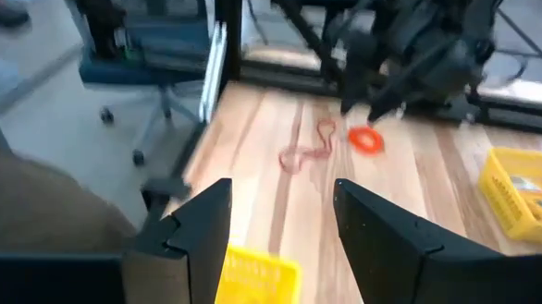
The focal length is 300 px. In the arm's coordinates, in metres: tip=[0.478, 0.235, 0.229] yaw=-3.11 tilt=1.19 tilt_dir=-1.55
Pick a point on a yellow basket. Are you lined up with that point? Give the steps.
Yellow basket: at (514, 201)
Going straight down, the gripper lands: below the image
Error right in the image ≈ 0.298 m
Error up in the image ≈ 0.140 m
Image right, in the arm's axes = (cos(yaw), sin(yaw)) = (cos(-3.11), sin(-3.11)) = (-1.000, -0.032)
Image up, in the arm's axes = (-sin(yaw), cos(yaw)) = (0.032, -1.000)
Move = error right × image right + error up × image up = 0.298 × (-1.000, -0.032) + 0.140 × (0.032, -1.000) = (-0.294, -0.150) m
New position = tip + move = (0.478, 0.235) + (-0.294, -0.150) = (0.184, 0.085) m
Length of the move = √((-0.294)² + (-0.150)²) = 0.330 m
Lined up (within 0.02 m)? 0.330 ≥ 0.02, so no
